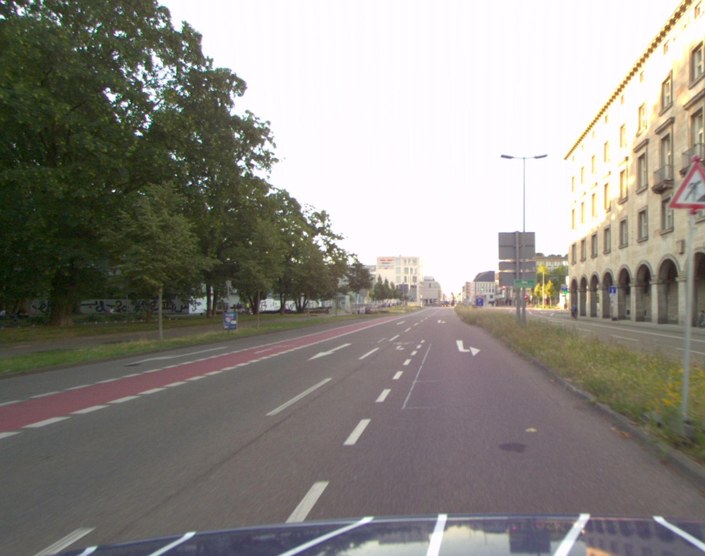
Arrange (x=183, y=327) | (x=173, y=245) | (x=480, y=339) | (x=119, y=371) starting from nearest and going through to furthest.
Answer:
1. (x=119, y=371)
2. (x=480, y=339)
3. (x=173, y=245)
4. (x=183, y=327)

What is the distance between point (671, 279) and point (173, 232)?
3481cm

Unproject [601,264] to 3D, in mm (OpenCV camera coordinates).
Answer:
(24408, -1393, 36969)

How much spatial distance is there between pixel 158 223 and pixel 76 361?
272 inches

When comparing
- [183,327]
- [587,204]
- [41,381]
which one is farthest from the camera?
[587,204]

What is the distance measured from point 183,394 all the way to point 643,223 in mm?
32923

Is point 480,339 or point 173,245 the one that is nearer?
point 480,339

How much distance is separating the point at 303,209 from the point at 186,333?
35.0m

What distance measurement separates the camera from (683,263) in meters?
22.7

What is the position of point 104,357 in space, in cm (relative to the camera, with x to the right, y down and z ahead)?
(-774, 268, 1571)

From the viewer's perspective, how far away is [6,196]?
2313 cm

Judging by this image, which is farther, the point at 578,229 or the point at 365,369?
the point at 578,229

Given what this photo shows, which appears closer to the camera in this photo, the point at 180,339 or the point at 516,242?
the point at 516,242

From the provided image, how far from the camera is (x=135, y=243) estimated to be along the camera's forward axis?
22.9 m

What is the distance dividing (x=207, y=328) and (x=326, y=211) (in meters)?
31.6

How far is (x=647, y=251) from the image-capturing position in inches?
1087

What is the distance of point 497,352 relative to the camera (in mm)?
12500

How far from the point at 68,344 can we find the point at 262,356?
10.4m

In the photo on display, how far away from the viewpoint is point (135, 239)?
75.9 feet

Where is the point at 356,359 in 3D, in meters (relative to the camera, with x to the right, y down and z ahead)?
(0.25, 2.47, 12.72)

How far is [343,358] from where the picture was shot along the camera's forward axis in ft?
43.7

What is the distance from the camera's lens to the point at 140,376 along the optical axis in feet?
39.7

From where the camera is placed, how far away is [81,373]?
13432 mm
